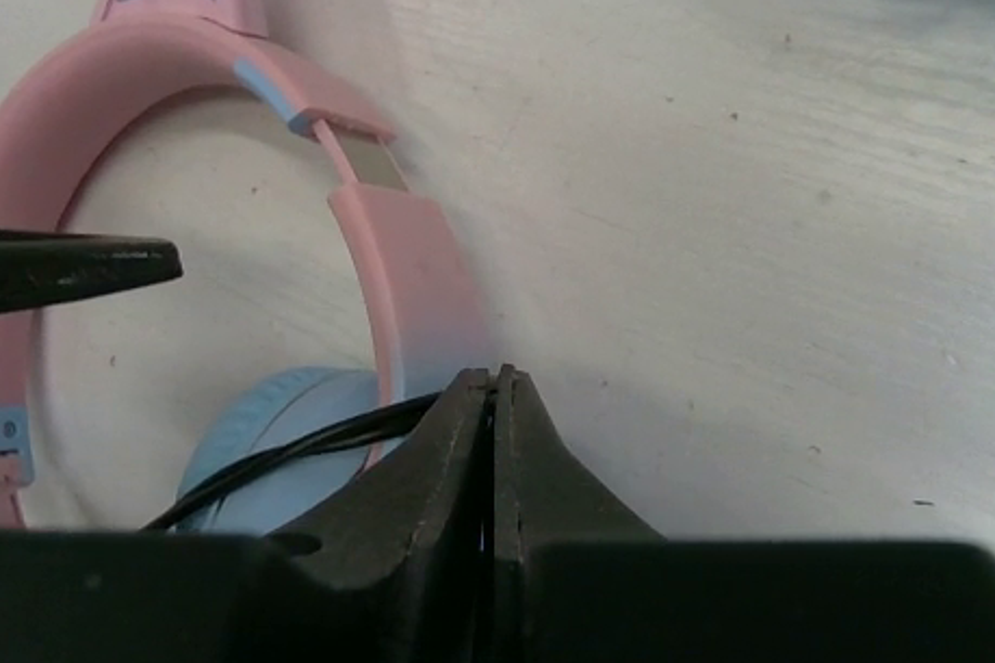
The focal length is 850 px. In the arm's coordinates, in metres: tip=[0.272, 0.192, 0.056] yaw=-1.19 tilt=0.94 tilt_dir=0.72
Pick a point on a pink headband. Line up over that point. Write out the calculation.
Pink headband: pixel (74, 135)
Spot straight below the gripper: (580, 371)
Gap right in the picture ≈ -0.140 m
Gap up in the picture ≈ 0.058 m
Picture right, in the arm's axes = (cos(yaw), sin(yaw)) = (cos(-1.19), sin(-1.19)) = (0.372, -0.928)
Picture up, in the arm's axes = (-sin(yaw), cos(yaw)) = (0.928, 0.372)
Move = gap right · picture right + gap up · picture up = -0.140 · (0.372, -0.928) + 0.058 · (0.928, 0.372) = (0.002, 0.151) m
New position = tip + move = (0.272, 0.192) + (0.002, 0.151) = (0.274, 0.343) m
Length of the move = √(0.002² + 0.151²) = 0.151 m
Lined up already (within 0.02 m)? 0.151 ≥ 0.02, so no
